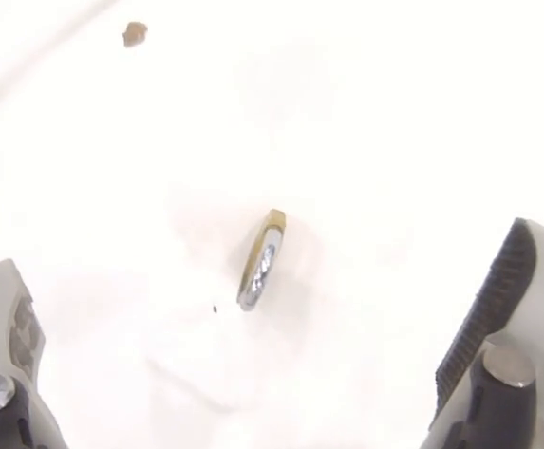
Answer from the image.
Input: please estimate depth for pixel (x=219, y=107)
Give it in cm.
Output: approximately 23.6 centimetres
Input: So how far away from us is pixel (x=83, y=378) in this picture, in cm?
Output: approximately 26.0 centimetres
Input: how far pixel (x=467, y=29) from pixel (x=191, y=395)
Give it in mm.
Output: approximately 244 millimetres
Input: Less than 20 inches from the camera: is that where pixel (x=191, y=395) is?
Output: yes
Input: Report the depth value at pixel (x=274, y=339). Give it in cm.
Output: approximately 25.4 centimetres
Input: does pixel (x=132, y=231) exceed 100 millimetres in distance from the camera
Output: yes
